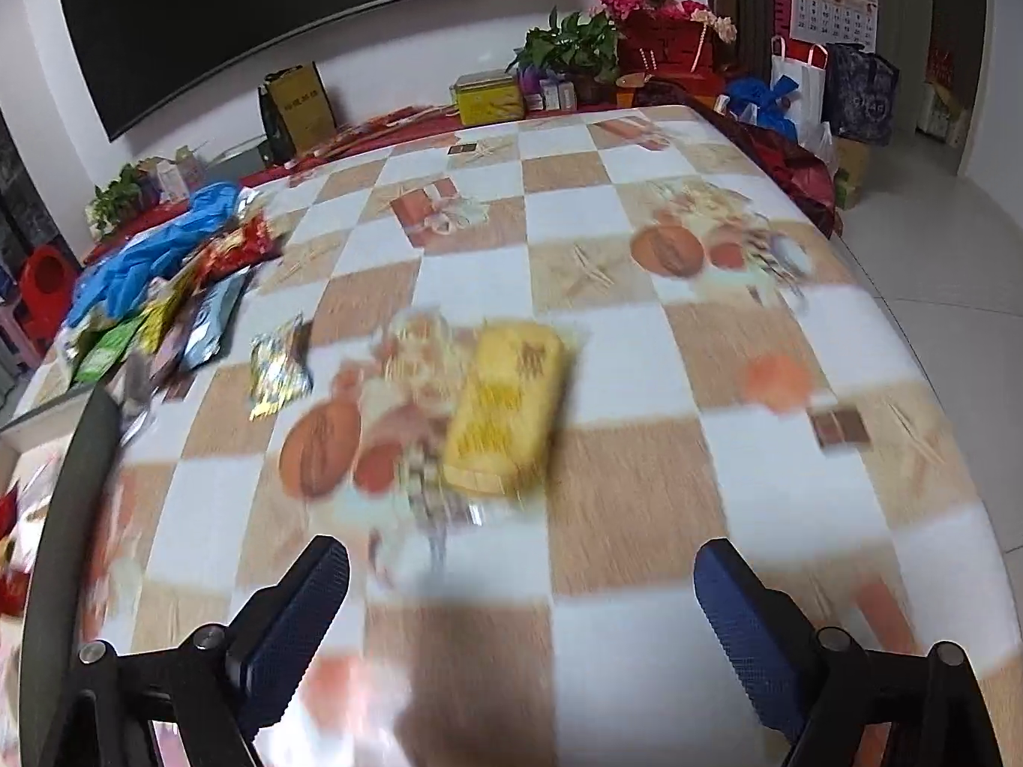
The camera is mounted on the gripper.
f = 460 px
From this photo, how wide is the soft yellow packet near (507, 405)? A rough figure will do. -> Approx. 4 cm.
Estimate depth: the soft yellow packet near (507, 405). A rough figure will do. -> Approx. 17 cm.
